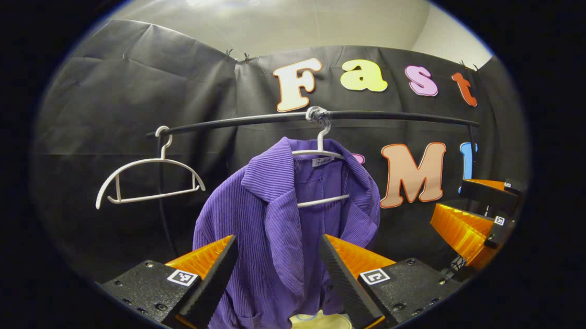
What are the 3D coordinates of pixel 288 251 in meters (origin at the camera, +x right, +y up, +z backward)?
(-0.003, -0.110, -0.161)

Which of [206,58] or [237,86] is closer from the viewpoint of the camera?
[206,58]

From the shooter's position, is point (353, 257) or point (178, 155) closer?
point (353, 257)

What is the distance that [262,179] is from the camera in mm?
191

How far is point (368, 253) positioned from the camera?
0.097m

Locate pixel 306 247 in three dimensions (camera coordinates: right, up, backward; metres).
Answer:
(0.026, -0.156, -0.247)

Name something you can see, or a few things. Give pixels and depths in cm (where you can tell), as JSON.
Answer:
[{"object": "black rail", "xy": [237, 122], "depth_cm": 29.0}, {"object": "white hanger", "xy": [320, 152]}]

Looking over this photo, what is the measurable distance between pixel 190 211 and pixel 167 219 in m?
0.260

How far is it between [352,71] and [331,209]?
2.515 feet

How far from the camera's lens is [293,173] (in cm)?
20.1

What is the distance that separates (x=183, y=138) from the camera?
0.522 meters

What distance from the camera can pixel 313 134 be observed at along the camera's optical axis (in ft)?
2.346

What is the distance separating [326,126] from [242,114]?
2.299 ft

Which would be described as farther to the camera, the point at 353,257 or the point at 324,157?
the point at 324,157

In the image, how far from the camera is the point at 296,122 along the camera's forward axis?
749 millimetres

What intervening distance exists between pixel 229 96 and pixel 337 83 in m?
0.594

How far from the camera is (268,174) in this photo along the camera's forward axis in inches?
7.71

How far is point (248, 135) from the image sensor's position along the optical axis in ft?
2.686
